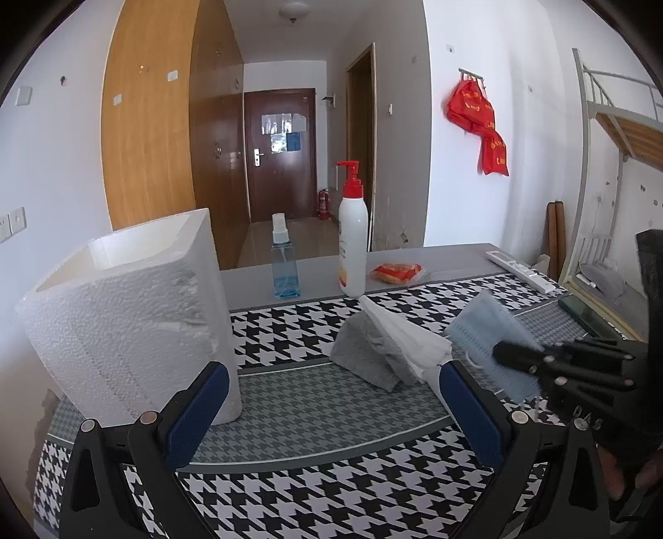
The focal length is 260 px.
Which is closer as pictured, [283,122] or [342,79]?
[342,79]

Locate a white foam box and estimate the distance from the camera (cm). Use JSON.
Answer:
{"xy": [128, 319], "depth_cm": 12.3}

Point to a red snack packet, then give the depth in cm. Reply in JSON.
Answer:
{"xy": [398, 272], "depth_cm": 41.8}

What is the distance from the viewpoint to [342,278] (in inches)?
15.31

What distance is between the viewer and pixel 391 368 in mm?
239

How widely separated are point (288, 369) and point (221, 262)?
1612mm

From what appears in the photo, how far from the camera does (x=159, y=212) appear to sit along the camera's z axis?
3.635 feet

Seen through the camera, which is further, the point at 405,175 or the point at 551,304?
the point at 405,175

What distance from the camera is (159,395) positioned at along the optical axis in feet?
0.511

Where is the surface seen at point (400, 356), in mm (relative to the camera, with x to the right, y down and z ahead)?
(61, 61, 218)

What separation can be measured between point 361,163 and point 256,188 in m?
1.682

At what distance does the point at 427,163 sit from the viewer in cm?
124.7

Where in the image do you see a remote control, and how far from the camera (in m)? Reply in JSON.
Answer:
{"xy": [522, 276], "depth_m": 0.423}

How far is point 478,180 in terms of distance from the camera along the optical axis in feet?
4.307

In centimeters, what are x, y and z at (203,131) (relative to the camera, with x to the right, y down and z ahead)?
(-79.3, -95.6, 119.2)

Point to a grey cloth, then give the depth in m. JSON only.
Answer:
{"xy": [364, 357], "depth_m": 0.262}

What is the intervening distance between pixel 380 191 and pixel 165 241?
192.0cm

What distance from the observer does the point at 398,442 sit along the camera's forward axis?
0.604ft

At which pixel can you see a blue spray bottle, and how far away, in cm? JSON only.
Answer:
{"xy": [284, 265], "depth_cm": 36.9}

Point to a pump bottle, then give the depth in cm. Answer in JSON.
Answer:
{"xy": [352, 236], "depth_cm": 34.4}

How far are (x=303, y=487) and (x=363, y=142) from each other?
9.463ft

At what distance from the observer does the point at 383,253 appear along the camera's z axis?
1.772ft

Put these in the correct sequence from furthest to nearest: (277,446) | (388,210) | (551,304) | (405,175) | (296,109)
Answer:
(296,109), (388,210), (405,175), (551,304), (277,446)
